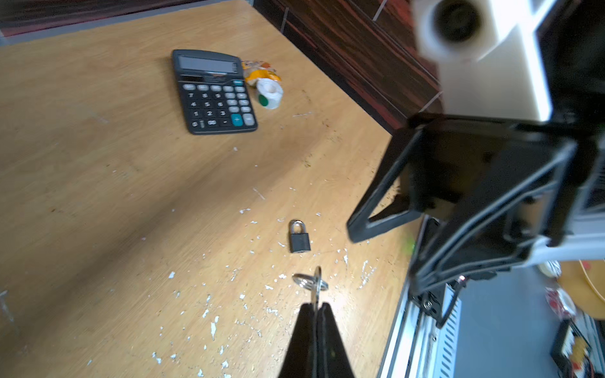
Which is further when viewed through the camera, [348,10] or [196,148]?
[348,10]

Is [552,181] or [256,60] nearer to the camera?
[552,181]

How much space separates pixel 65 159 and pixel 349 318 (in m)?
0.44

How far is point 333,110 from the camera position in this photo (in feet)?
1.79

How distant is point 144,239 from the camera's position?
0.29 metres

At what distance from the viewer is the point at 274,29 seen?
0.60 metres

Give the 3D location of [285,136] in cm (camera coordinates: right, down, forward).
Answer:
(-3.3, -10.0, 45.0)

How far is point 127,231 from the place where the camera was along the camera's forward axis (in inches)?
11.33

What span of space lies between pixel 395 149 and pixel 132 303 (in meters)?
0.32

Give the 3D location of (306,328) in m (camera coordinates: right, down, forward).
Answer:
(0.002, 0.047, 0.077)

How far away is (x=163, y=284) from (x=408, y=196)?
0.29m

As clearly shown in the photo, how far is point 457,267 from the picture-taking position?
101 millimetres

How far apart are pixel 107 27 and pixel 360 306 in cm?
63.1

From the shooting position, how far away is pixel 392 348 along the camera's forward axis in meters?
0.34

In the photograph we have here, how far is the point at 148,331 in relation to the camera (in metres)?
0.25

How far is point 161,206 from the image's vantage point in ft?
1.03

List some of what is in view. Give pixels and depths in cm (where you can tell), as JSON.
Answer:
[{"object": "black calculator", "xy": [214, 90], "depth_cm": 40.4}, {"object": "small silver key", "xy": [316, 284]}, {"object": "orange wrapper", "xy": [259, 70], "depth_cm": 45.9}, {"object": "white tape roll", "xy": [269, 92], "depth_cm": 44.9}]

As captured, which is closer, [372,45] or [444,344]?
[444,344]
